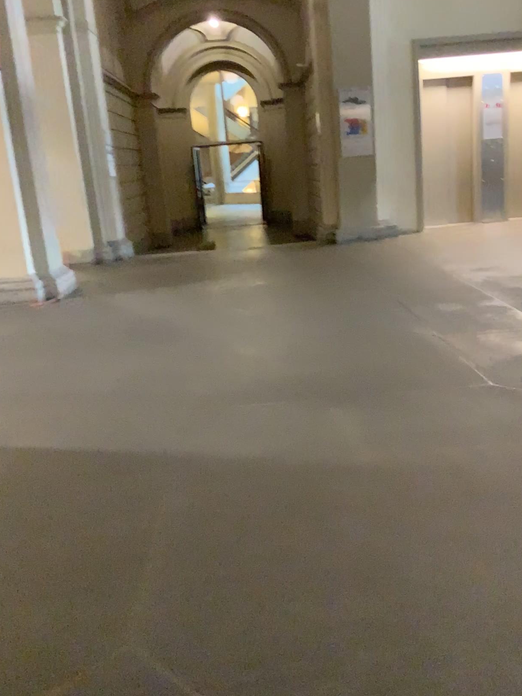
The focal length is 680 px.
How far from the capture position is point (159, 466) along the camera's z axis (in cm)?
292

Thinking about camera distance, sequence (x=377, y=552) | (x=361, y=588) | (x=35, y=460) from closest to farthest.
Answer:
1. (x=361, y=588)
2. (x=377, y=552)
3. (x=35, y=460)

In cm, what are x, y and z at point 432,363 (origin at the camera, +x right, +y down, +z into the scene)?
(98, 9, 389)

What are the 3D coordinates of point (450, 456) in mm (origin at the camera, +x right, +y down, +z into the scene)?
(766, 437, 2741)

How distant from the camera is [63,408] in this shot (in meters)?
3.70

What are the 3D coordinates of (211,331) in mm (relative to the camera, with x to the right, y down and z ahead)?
(-364, -118, 4960)

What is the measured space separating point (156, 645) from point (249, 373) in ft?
7.48

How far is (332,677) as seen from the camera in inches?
65.3

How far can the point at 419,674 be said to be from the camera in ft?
5.40

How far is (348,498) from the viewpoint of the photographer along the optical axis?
250 cm

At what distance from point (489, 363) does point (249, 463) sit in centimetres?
167

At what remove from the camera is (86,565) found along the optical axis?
2.22 metres

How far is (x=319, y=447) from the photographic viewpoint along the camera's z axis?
9.72 ft

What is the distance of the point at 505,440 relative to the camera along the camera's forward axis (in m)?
2.84

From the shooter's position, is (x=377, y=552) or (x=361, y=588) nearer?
(x=361, y=588)

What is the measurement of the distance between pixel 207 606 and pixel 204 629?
10 cm

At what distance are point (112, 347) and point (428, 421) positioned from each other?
248cm

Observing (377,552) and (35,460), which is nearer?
(377,552)

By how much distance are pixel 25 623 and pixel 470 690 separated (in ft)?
3.97

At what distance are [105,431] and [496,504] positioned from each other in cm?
186

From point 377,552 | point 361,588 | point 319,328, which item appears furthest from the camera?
point 319,328

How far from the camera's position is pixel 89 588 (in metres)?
2.10
